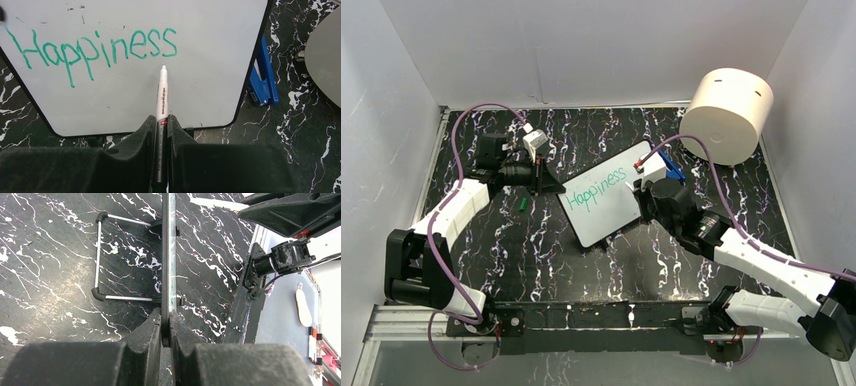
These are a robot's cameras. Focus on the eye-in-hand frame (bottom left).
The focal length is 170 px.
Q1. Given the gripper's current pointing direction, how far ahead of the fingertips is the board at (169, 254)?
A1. Around 0.027 m to go.

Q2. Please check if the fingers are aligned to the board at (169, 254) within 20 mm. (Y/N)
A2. N

